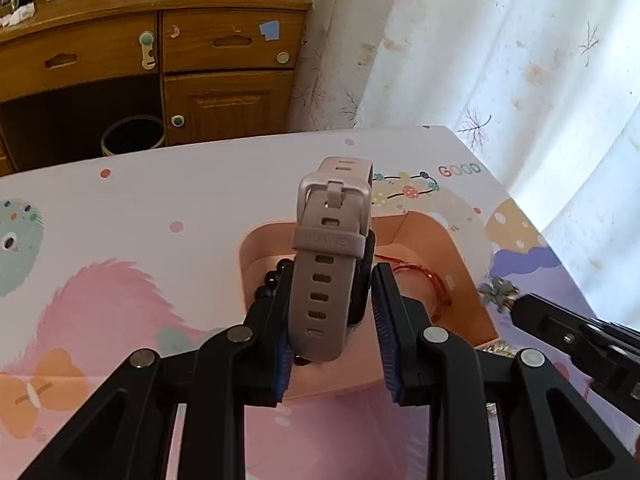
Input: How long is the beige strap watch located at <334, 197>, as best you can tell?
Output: 2.5 inches
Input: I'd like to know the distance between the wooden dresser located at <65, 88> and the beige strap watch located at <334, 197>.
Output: 31.3 inches
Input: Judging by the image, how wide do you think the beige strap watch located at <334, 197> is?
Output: 0.6 inches
